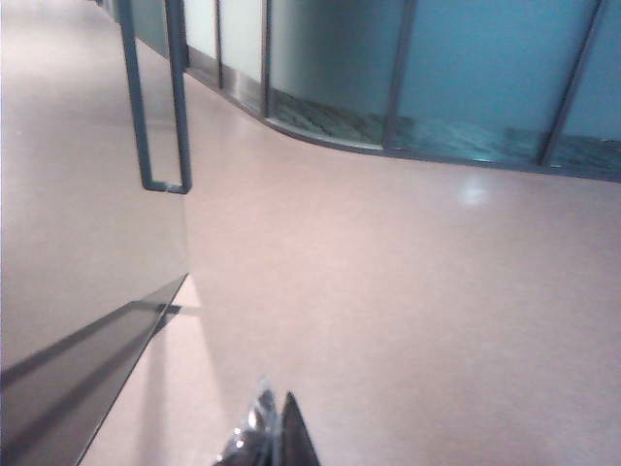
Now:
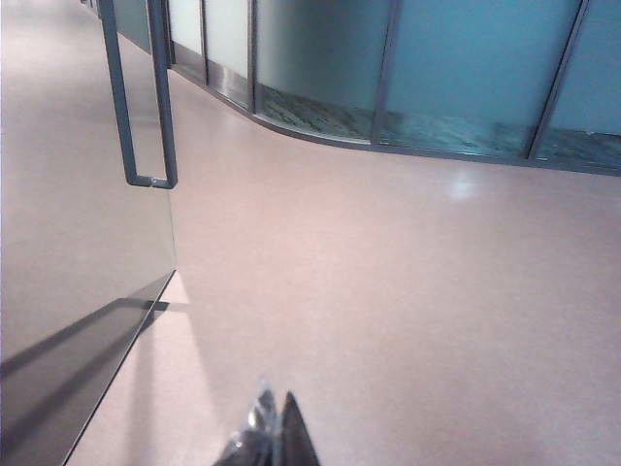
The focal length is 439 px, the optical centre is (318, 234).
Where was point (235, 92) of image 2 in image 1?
[248, 96]
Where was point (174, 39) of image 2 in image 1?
[188, 43]
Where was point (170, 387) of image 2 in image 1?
[181, 390]
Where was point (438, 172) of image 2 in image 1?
[449, 178]
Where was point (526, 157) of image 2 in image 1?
[539, 164]
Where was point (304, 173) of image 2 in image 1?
[315, 178]
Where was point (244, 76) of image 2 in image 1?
[257, 80]
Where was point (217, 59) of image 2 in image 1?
[231, 63]
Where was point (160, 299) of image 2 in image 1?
[173, 302]
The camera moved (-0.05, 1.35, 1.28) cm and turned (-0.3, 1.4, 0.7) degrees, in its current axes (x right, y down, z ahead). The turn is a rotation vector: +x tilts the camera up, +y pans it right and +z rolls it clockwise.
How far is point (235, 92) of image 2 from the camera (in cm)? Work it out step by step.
Same point in image 1: (248, 96)
Lens distortion: small
Without the rotation = (248, 96) rotated by (0.3, -1.4, -0.7) degrees = (235, 94)
Disparity in y = 94 - 92 = 2 px, too small to triangulate
Estimated depth: about 313.3 cm
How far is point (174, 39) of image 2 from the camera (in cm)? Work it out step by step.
Same point in image 1: (188, 43)
Lens distortion: small
Without the rotation = (188, 43) rotated by (0.3, -1.4, -0.7) degrees = (174, 40)
Disparity in y = 40 - 39 = 1 px, too small to triangulate
Estimated depth: about 361.7 cm
